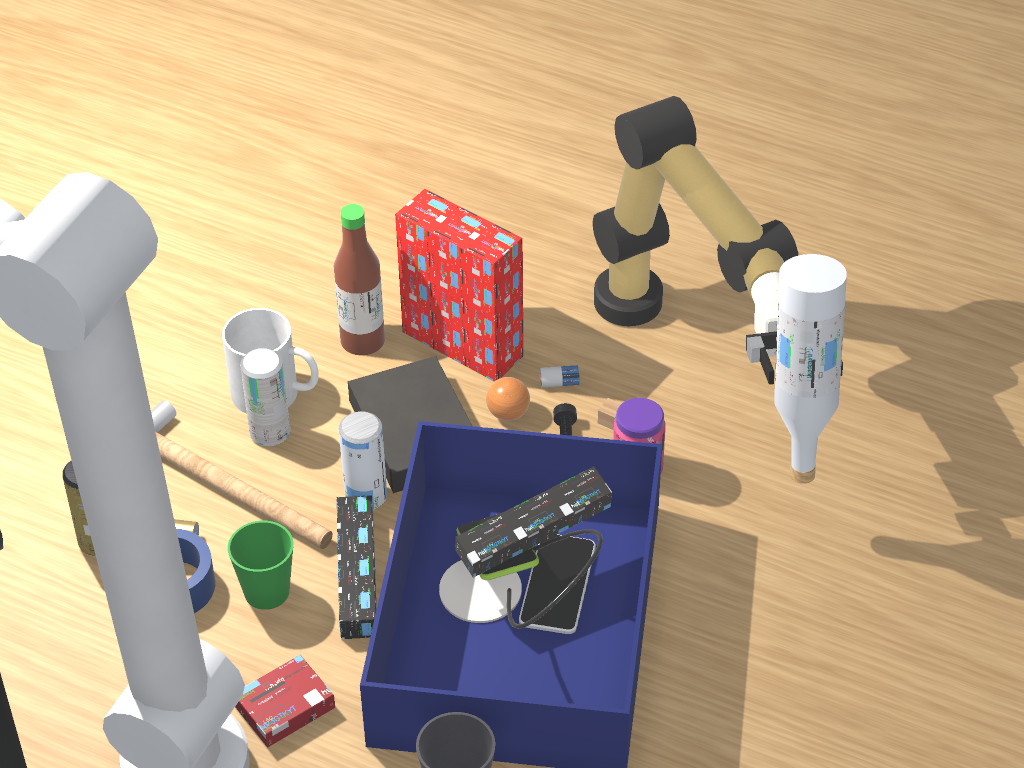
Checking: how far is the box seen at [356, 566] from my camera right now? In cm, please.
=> ~276 centimeters.
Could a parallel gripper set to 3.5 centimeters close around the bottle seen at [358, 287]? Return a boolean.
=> False
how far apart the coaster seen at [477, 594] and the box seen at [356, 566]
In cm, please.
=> ~15 centimeters.
